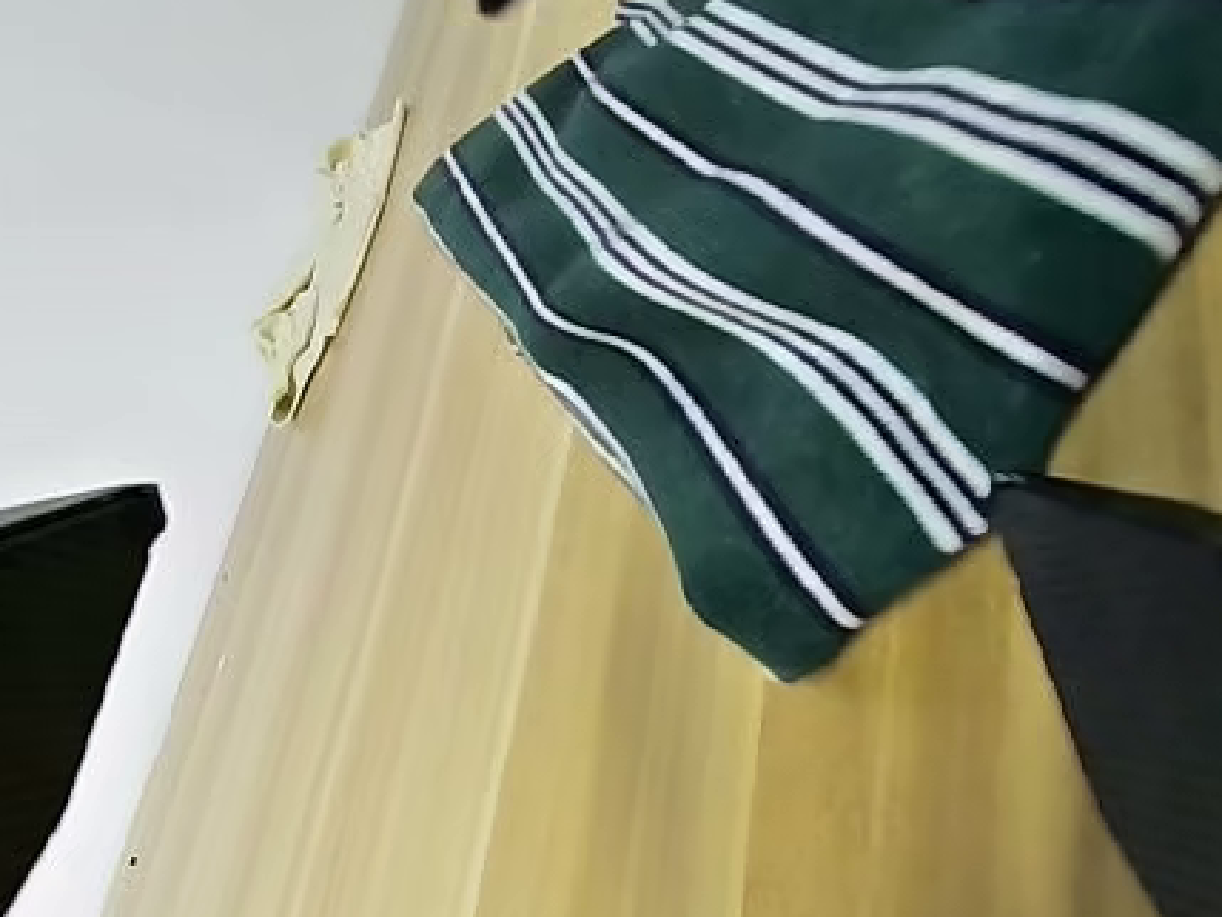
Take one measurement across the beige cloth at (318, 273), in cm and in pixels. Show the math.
True size ≈ 20.1 cm
Edges: (271, 386), (381, 123)
Size in the image = √((381 - 271)² + (386 - 123)²) = 285 px
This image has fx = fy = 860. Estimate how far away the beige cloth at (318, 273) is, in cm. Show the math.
Depth = focal length × true size / size in the image = 860 × 20.1 / 285 = 60.7 cm
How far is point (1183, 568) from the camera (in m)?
0.064
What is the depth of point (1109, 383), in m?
0.104
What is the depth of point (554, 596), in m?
0.189
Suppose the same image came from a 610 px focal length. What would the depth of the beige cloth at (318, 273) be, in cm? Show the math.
Depth = focal length × true size / size in the image = 610 × 20.1 / 285 = 43.0 cm
